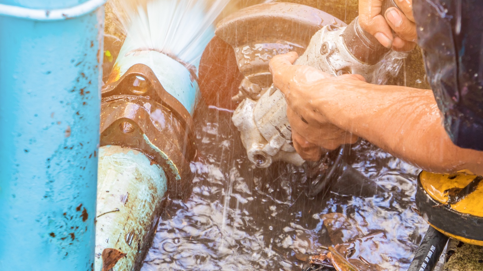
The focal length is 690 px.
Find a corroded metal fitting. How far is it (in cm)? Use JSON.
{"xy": [149, 123], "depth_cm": 83.3}
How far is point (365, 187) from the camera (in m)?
0.966
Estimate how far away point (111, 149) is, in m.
0.812
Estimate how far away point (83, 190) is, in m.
0.594
